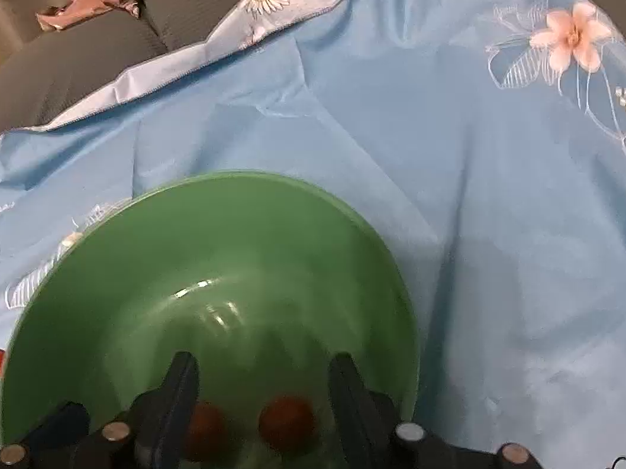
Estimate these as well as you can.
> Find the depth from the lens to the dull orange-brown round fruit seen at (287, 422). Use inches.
6.2 in
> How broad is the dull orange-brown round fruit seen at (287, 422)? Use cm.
2.6 cm
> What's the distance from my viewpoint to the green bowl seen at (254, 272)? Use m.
0.223 m
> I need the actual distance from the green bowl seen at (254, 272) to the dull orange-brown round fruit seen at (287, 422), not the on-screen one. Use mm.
97 mm
